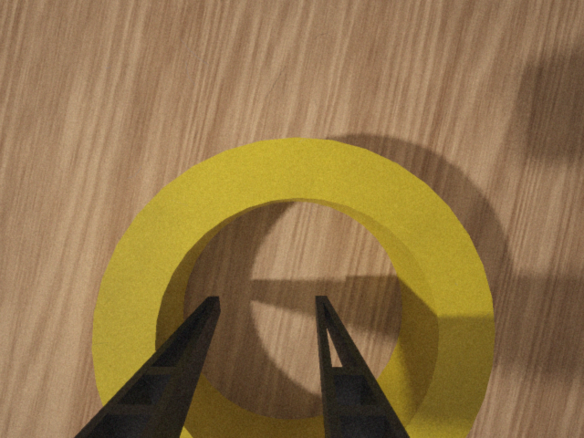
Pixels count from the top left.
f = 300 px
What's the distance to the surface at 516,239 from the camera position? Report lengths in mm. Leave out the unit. 108
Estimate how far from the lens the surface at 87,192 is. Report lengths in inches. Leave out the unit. 3.9
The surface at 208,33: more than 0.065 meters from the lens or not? Yes.
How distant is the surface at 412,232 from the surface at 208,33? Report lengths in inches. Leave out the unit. 3.6
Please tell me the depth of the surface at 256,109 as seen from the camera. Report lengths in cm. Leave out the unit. 10.3
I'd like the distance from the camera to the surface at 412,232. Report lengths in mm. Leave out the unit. 82
